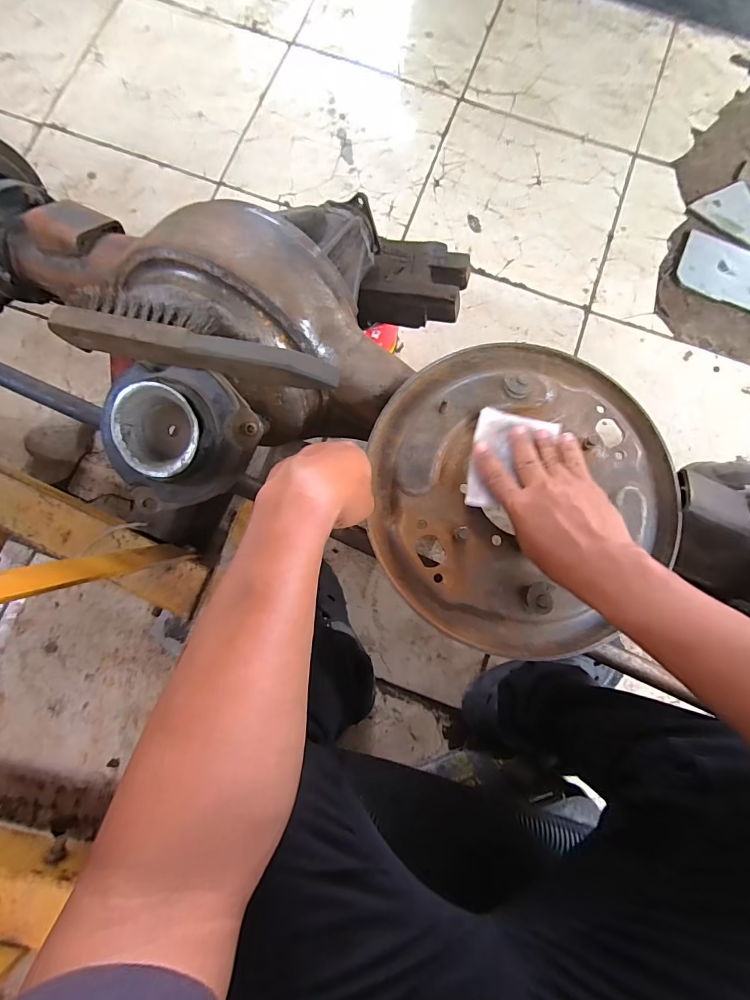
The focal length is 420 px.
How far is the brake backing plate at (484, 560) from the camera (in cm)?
39.9
